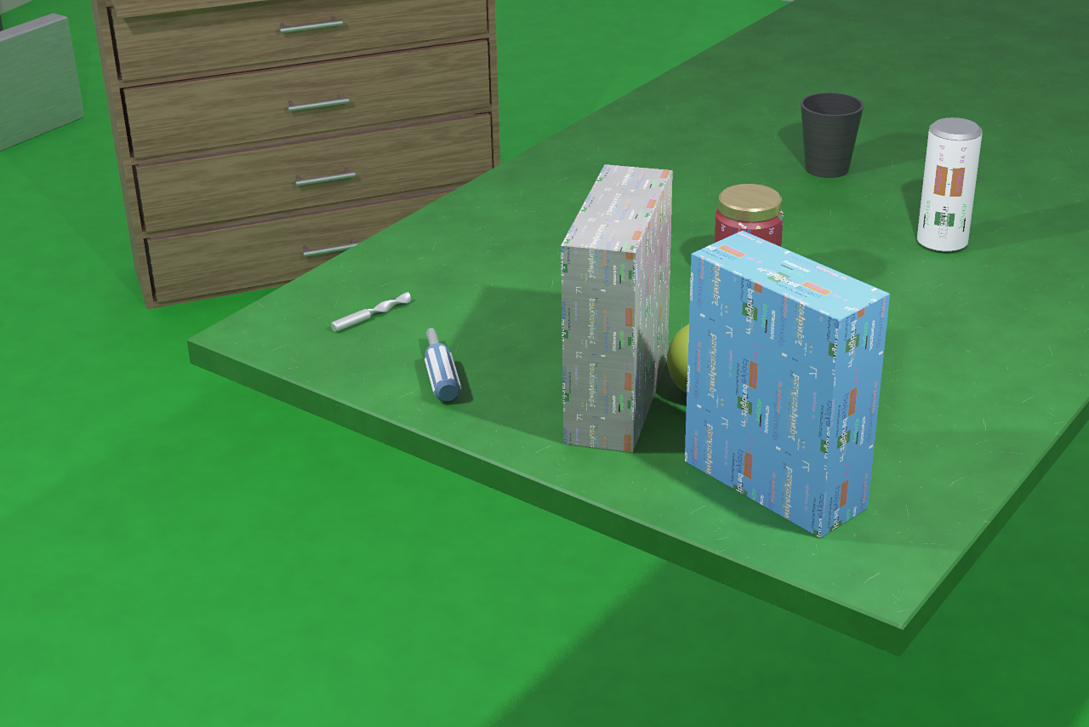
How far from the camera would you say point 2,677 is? Depth: 2.24 m.
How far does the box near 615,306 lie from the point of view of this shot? That's 1.33 m.
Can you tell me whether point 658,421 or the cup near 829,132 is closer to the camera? Point 658,421 sits closer.
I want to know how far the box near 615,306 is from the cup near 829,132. That's roughly 0.62 m.
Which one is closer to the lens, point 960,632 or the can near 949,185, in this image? Should be the can near 949,185.
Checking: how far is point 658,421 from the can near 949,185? Estimated: 0.45 m.
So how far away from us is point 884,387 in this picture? I'd estimate 1.49 m.
